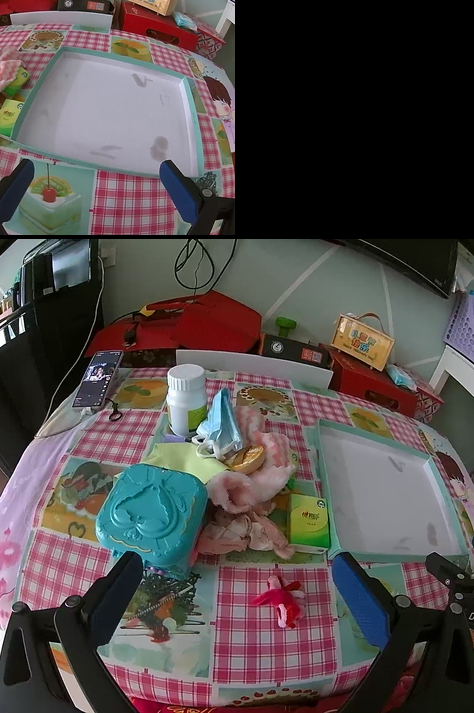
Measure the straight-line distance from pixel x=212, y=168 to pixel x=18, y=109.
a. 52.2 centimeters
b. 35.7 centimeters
b.
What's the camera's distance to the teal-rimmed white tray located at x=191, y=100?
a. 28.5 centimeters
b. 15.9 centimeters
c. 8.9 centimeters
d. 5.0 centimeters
a.
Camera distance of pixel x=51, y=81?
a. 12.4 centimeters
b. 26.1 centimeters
b.
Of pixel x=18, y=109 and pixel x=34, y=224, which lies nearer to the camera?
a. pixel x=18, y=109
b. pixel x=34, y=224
b.
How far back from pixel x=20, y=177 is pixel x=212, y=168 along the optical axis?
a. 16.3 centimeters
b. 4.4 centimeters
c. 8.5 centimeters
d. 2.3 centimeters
a.
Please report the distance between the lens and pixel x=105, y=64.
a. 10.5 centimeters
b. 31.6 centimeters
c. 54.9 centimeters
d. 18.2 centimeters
b.
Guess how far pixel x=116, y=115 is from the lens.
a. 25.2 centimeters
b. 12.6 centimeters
a.
